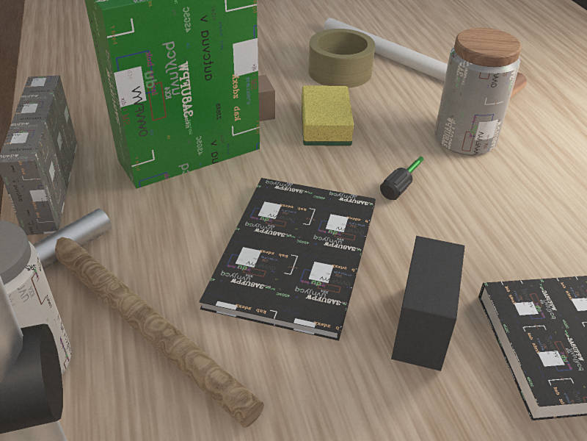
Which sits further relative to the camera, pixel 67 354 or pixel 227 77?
pixel 227 77

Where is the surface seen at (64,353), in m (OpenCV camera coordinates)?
(-0.197, 0.115, 0.537)

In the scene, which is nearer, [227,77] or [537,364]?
[537,364]

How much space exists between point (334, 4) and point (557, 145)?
0.520 metres

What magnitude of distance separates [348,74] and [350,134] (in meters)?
0.150

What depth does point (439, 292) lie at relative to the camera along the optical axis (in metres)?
0.527

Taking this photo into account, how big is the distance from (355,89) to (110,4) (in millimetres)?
418

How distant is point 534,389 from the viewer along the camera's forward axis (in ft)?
1.697

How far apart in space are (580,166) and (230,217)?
0.449 metres

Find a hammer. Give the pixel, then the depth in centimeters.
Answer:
(145, 316), 56.3 centimeters

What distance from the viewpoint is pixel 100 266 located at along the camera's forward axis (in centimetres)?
61.0

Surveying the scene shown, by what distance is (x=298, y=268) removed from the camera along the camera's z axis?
0.630 m

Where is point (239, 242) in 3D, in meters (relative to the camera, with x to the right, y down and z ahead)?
(-0.057, 0.023, 0.657)

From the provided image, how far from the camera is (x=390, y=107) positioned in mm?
885

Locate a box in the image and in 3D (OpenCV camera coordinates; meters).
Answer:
(39,155), at (-0.257, -0.066, 0.630)

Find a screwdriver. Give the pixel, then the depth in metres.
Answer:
[398, 181], 0.718 metres

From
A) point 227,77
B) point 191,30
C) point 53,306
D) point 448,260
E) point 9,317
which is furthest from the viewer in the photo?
point 227,77

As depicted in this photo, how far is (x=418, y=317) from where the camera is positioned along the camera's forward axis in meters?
0.518

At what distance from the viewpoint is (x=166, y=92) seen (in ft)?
2.238

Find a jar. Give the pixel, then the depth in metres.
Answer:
(477,90), 0.735 metres

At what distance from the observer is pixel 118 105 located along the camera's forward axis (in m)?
0.669
